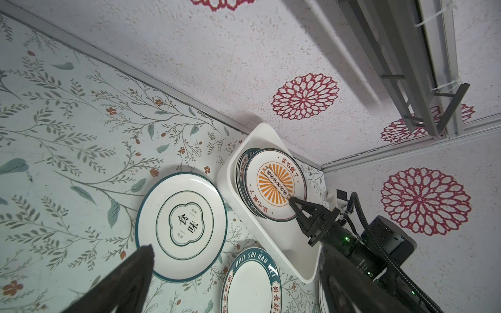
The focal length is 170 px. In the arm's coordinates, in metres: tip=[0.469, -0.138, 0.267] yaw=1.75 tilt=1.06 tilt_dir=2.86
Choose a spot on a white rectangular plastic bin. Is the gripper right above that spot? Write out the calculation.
White rectangular plastic bin: at (282, 239)
Going straight down, the gripper lands at: (138, 245)
Gap right in the picture ≈ 0.358 m
Gap up in the picture ≈ 0.008 m
Picture right, in the arm's axes = (cos(yaw), sin(yaw)) = (cos(1.75), sin(1.75)) = (-0.178, 0.984)
Picture up, in the arm's axes = (-sin(yaw), cos(yaw)) = (-0.984, -0.178)
Move = gap right × picture right + gap up × picture up = 0.358 × (-0.178, 0.984) + 0.008 × (-0.984, -0.178) = (-0.072, 0.351) m
Goal = tip + move = (0.469, -0.138) + (-0.072, 0.351) = (0.397, 0.213) m
Length of the move = √((-0.072)² + 0.351²) = 0.358 m
Lined up (within 0.02 m)? 0.358 ≥ 0.02, so no
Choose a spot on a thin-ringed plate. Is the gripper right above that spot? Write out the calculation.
Thin-ringed plate: at (181, 220)
Going straight down, the gripper lands at: (138, 245)
Gap right in the picture ≈ 0.068 m
Gap up in the picture ≈ 0.040 m
Picture right, in the arm's axes = (cos(yaw), sin(yaw)) = (cos(1.75), sin(1.75)) = (-0.178, 0.984)
Picture up, in the arm's axes = (-sin(yaw), cos(yaw)) = (-0.984, -0.178)
Move = gap right × picture right + gap up × picture up = 0.068 × (-0.178, 0.984) + 0.040 × (-0.984, -0.178) = (-0.051, 0.060) m
Goal = tip + move = (0.469, -0.138) + (-0.051, 0.060) = (0.418, -0.078) m
Length of the move = √((-0.051)² + 0.060²) = 0.079 m
Lined up (within 0.02 m)? 0.079 ≥ 0.02, so no
